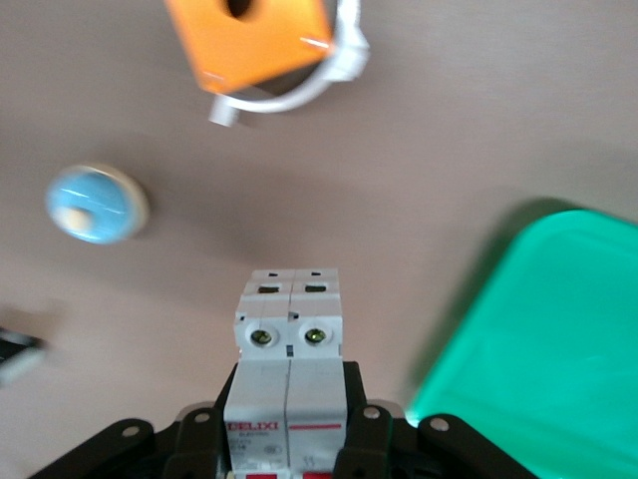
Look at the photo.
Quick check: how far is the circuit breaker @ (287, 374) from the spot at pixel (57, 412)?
roughly 49.6 cm
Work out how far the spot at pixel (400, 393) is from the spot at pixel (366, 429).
roughly 30.7 cm
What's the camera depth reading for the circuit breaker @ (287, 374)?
roughly 12.5 cm
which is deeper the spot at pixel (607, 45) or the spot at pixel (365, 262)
the spot at pixel (365, 262)
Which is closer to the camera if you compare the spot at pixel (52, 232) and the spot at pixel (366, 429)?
the spot at pixel (366, 429)
